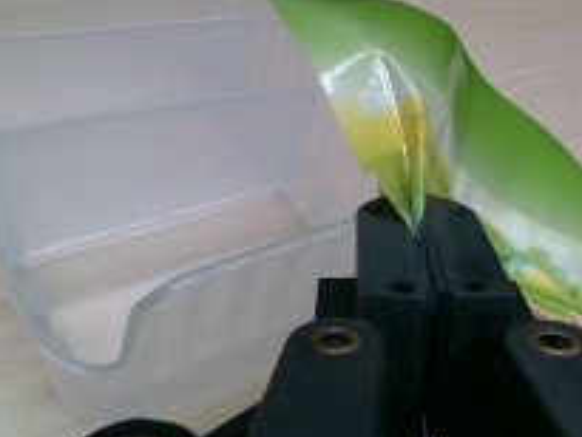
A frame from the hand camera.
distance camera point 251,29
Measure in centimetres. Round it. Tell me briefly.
From where the picture was taken, point 251,29 is about 29 cm away.
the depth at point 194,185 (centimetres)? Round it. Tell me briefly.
Measured from the camera, point 194,185 is 28 cm away.
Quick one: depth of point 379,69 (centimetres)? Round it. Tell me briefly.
The depth of point 379,69 is 11 cm.
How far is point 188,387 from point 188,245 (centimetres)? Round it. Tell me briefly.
Straight-line distance, point 188,387 to point 188,245: 8 cm.
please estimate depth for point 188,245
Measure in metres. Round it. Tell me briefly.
Point 188,245 has a depth from the camera of 0.27 m.
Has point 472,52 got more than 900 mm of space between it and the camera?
no
